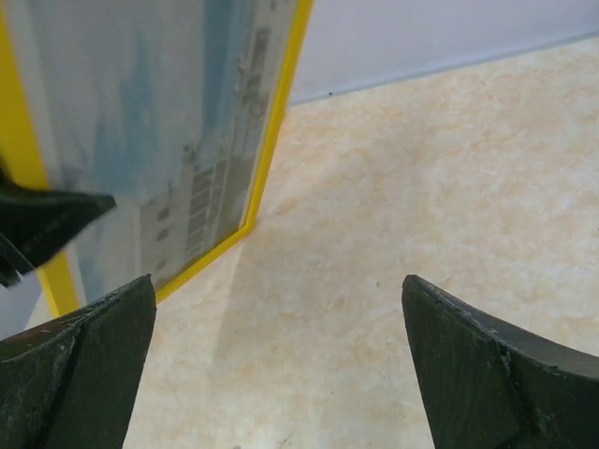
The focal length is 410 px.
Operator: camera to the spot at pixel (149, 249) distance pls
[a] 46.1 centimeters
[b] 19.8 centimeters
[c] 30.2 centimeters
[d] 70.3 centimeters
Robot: a
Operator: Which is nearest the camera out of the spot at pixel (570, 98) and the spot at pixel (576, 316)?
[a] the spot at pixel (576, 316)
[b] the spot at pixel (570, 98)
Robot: a
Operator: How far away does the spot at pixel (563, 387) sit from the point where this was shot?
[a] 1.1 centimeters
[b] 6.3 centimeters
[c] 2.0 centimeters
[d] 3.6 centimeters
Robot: b
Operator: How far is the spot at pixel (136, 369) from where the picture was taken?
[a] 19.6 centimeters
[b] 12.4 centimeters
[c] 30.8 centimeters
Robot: b
